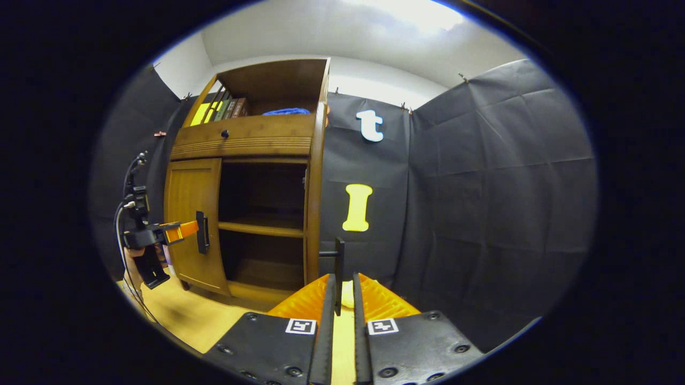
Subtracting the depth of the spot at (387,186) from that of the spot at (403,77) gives 287 millimetres.
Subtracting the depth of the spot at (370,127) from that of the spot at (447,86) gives 479 millimetres.
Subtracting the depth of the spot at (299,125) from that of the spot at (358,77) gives 811 millimetres.
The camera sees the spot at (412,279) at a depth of 960 millimetres.
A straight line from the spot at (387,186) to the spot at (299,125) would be 808 millimetres long.
